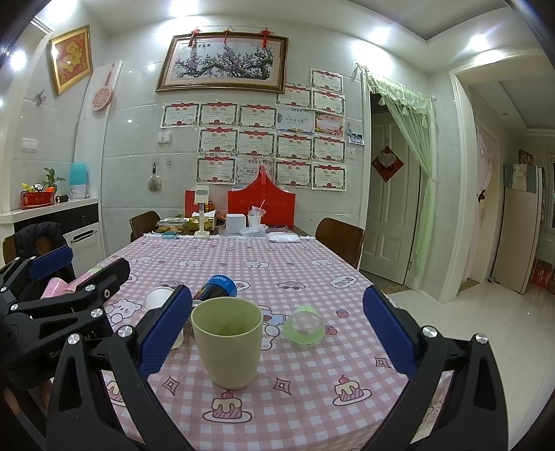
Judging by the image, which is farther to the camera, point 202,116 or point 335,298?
point 202,116

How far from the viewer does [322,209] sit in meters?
1.58

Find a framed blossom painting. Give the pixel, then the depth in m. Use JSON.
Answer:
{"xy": [222, 62], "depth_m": 1.224}

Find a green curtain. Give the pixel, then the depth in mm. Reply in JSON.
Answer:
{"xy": [413, 146], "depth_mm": 1587}

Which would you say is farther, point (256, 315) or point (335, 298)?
point (335, 298)

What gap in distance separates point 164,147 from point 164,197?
35.9cm

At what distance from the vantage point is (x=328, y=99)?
4.678ft

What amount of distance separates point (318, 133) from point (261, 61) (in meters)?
0.73

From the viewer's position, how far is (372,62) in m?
1.41

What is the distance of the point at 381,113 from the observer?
6.886 ft

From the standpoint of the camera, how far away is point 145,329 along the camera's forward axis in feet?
0.22

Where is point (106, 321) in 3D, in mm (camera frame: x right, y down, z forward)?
(-87, 48, 76)

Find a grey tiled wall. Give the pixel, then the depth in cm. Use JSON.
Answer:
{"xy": [132, 146], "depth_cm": 124.0}

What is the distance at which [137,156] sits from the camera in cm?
126.4

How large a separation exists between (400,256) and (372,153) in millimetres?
1257

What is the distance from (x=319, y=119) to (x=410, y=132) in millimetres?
926

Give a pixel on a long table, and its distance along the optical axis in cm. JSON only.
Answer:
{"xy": [295, 264], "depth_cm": 68.1}

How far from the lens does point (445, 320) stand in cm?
132.7

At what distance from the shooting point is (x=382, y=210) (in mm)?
2276

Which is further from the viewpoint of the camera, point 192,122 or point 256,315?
point 192,122

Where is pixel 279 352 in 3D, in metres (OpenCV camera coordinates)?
(0.004, 0.192, 0.287)
